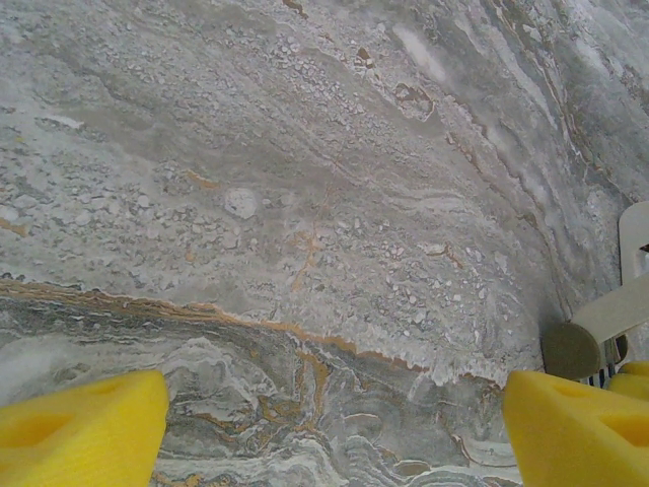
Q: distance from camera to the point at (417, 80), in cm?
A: 17.8 cm.
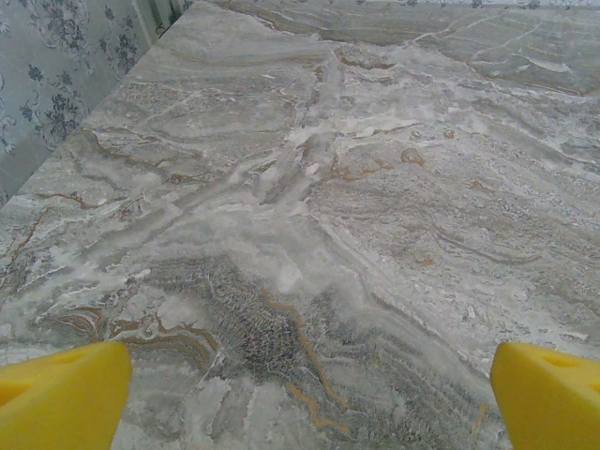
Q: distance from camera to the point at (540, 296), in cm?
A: 16.3 cm.
